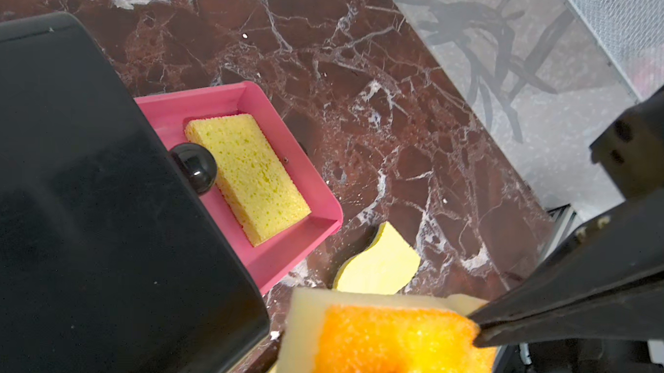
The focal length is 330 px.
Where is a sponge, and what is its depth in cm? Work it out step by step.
Position in the image: (259, 191)
Edge pixels: (215, 118), (283, 230)
Span in the image = √((283 - 215)² + (230 - 118)²) = 131 px
Physical span ≈ 12.1 cm
Distance = focal length × physical span / span in the image = 330 × 12.1 / 131 = 30.5 cm
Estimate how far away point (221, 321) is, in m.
0.145
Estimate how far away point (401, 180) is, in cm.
47.5
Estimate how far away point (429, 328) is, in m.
0.110
